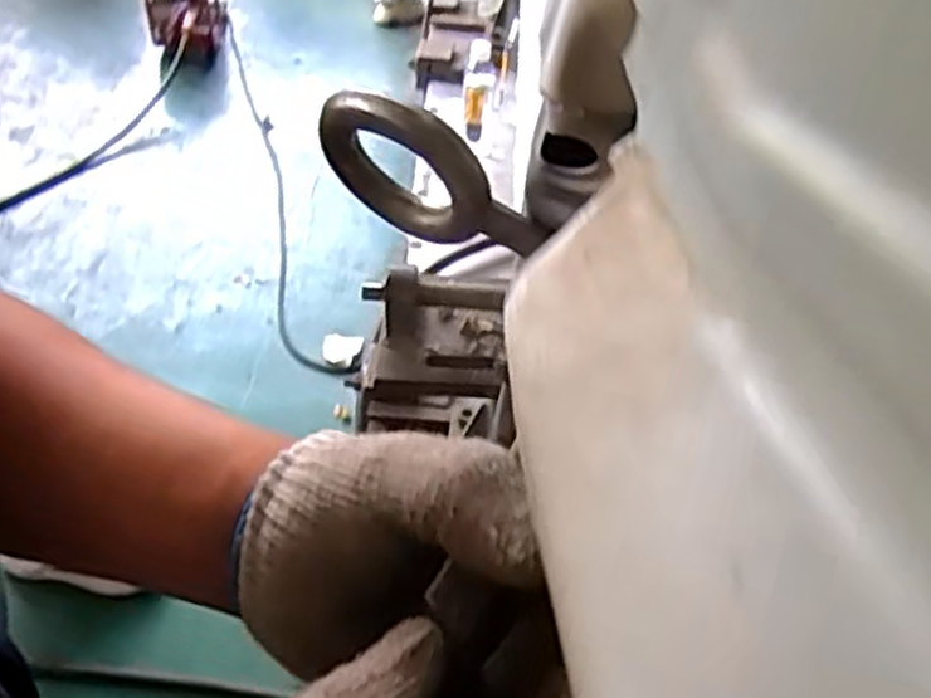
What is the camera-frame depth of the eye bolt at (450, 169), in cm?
32.7
